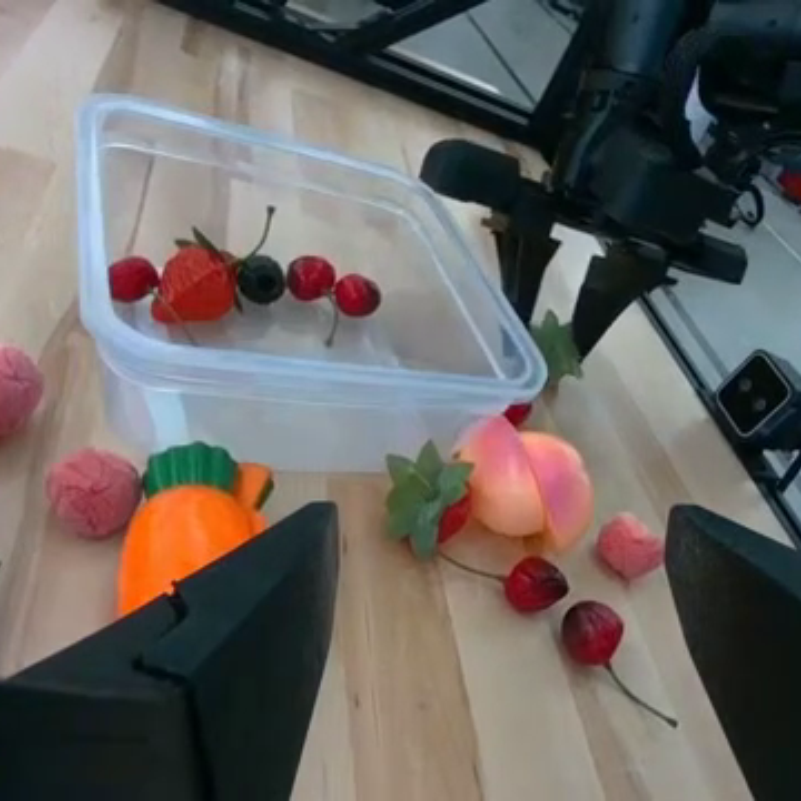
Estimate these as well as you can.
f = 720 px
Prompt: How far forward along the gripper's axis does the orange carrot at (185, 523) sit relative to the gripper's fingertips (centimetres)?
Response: 8.1 cm

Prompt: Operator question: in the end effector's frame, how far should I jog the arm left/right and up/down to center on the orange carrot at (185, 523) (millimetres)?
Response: 81 mm to the left, 44 mm down

